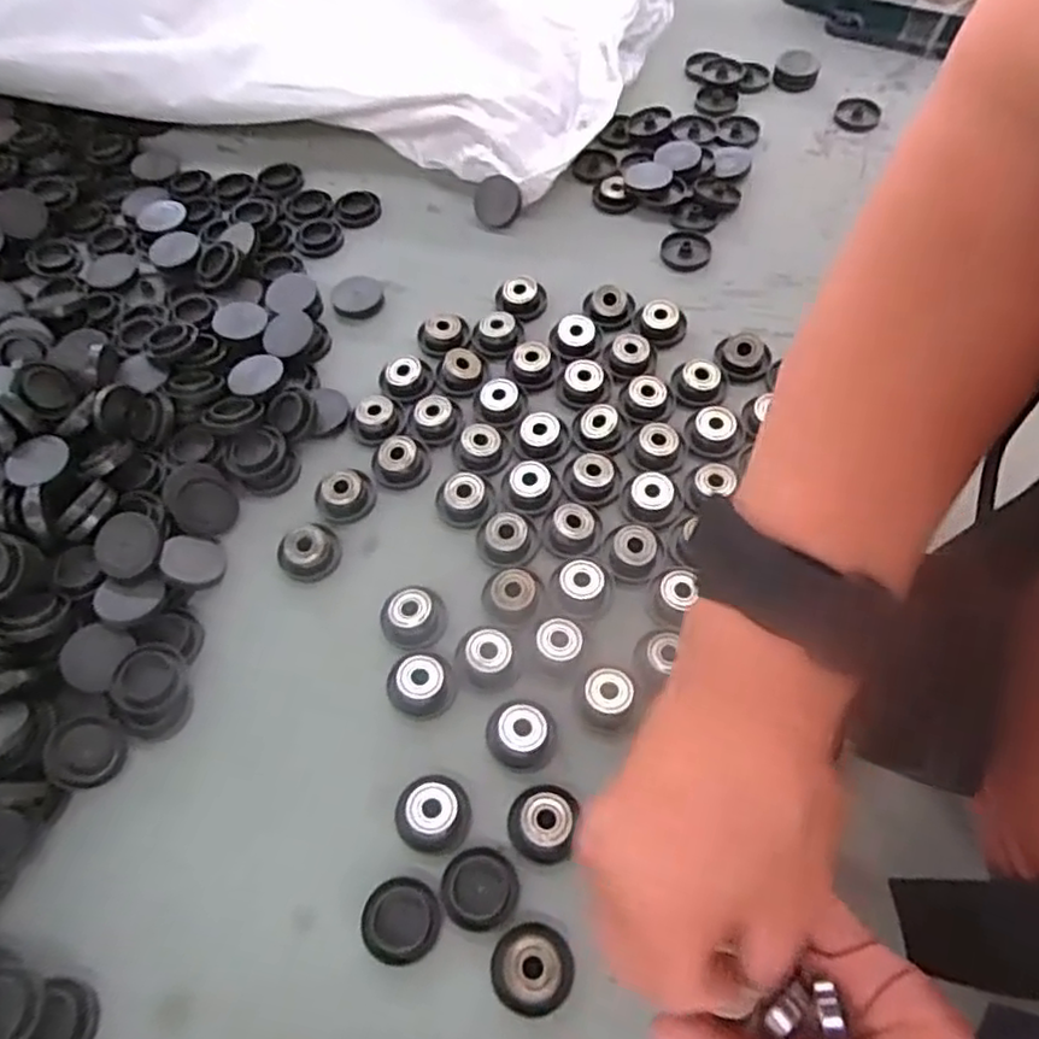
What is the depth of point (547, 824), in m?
0.335
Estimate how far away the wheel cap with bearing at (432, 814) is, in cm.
34.4
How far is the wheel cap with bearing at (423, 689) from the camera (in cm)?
37.4
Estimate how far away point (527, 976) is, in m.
0.305
